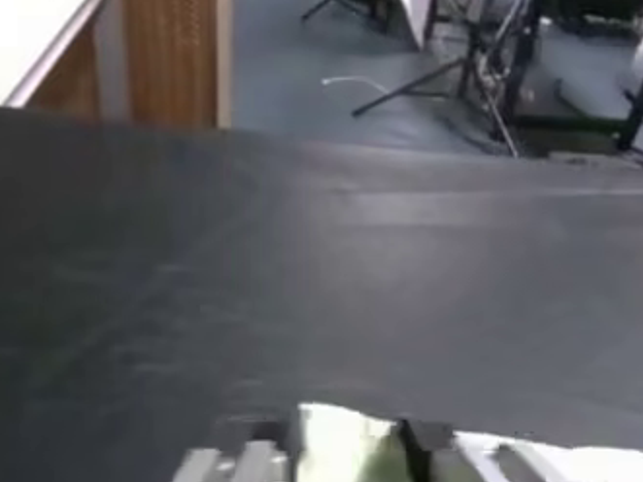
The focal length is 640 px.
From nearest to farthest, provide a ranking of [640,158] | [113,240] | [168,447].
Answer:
[168,447]
[113,240]
[640,158]

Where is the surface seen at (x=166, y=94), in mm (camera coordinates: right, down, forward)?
(-224, -210, 939)

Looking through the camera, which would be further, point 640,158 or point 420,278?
point 640,158

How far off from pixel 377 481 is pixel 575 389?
0.298 ft

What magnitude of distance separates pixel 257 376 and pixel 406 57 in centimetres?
274.7

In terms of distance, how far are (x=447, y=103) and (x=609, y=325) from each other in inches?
88.59

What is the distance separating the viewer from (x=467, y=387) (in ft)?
0.820

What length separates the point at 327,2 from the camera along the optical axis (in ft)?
10.669

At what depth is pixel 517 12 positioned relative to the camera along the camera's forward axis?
1.962 metres

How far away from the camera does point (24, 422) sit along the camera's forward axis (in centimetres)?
21.5

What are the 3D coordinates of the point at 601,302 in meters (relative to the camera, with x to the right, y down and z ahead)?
(0.134, 0.029, 0.303)

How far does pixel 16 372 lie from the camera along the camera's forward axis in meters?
0.231

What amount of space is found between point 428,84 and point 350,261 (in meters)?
2.373

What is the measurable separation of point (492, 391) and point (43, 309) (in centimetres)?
18.4

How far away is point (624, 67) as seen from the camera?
3.070 metres

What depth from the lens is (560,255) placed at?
12.97 inches

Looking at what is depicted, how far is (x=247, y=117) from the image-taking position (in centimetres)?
218.8

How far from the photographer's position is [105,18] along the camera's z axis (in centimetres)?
89.0

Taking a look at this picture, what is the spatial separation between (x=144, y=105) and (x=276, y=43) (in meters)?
1.909

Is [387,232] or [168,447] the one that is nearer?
[168,447]

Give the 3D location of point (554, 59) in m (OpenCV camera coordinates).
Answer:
(1.102, -0.854, 3.051)

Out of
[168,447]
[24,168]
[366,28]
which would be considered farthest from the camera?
[366,28]

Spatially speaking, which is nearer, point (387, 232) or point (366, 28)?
point (387, 232)
